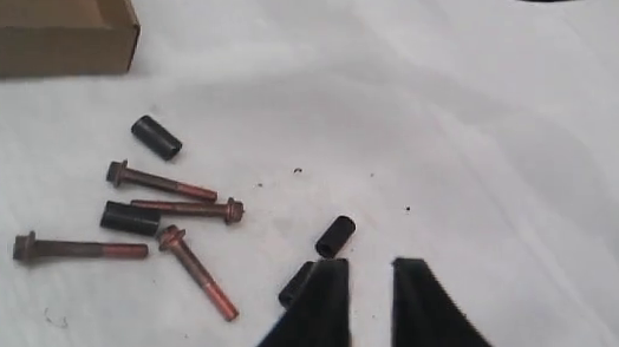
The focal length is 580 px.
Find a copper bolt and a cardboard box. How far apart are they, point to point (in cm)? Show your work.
Copper bolt: pixel (171, 237), depth ≈ 38.5 cm
Cardboard box: pixel (70, 1), depth ≈ 47.9 cm
Gap in the image plane ≈ 21.0 cm
Depth gap = 47.9 - 38.5 = 9.4 cm
Straight-line distance = √(gap in the image plane² + depth gap²) = √(21.0² + 9.4²) = 23.0 cm
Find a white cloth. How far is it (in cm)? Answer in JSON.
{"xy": [534, 131], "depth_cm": 68.6}
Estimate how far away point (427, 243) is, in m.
0.50
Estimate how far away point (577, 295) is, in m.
0.55
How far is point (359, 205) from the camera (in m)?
0.49
